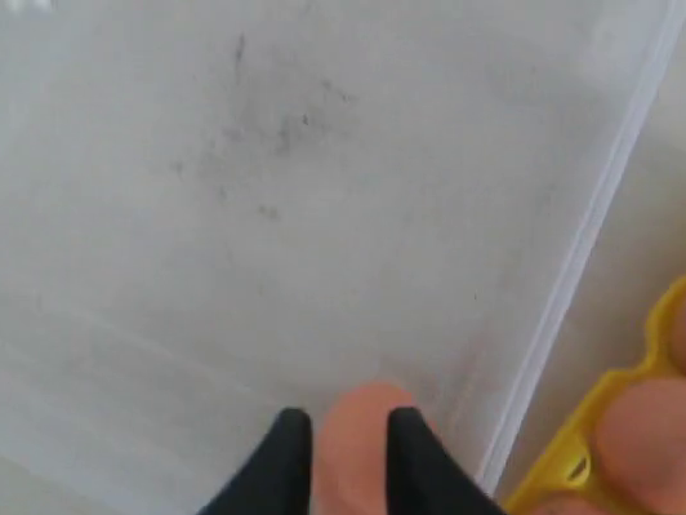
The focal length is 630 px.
Relative to my fingertips, how far to the side is the brown egg at (676, 442) (centimetres)? Round it. Answer: right: 9 cm
Could you estimate how far the brown egg at (676, 442) is from the camera (centimetres)? Round it. Answer: roughly 18 cm
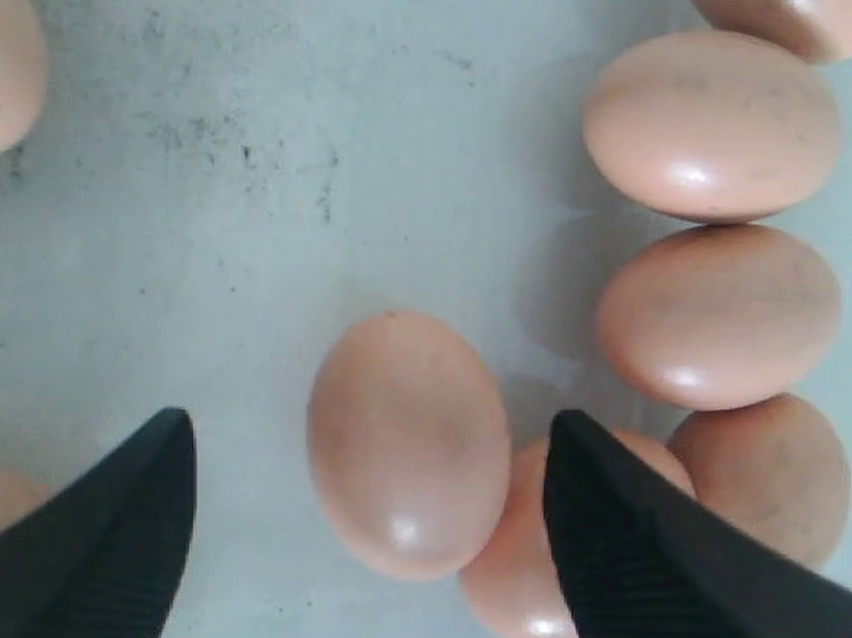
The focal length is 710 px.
Relative to my fingertips, how far to the side is the brown egg at (721, 316) (centimetres)? Round it. Answer: right: 7 cm
Could you estimate how far the brown egg at (721, 316) is from the camera (centimetres)? Round it. Answer: roughly 16 cm
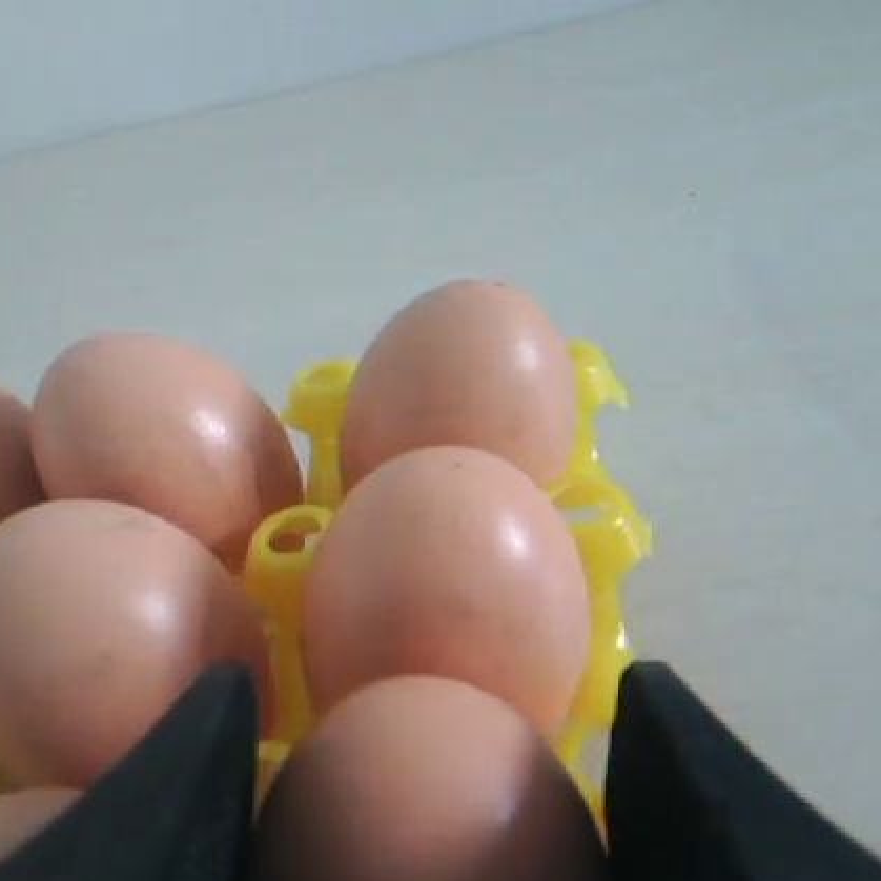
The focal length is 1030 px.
Could you estimate how far the brown egg at (427, 871) is from the camera (centimetres)? Round it. Answer: roughly 9 cm
